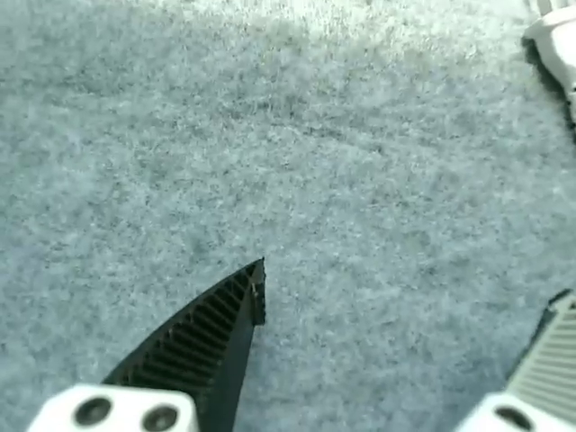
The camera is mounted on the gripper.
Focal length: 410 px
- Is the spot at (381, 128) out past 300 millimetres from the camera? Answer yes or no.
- no
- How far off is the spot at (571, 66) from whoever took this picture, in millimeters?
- about 124 millimetres
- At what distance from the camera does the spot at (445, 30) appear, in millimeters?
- about 135 millimetres
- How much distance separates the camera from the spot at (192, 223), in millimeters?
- about 138 millimetres
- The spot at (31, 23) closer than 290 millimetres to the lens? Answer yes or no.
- yes
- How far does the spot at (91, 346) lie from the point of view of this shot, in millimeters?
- about 139 millimetres
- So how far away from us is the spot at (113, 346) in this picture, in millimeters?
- about 139 millimetres
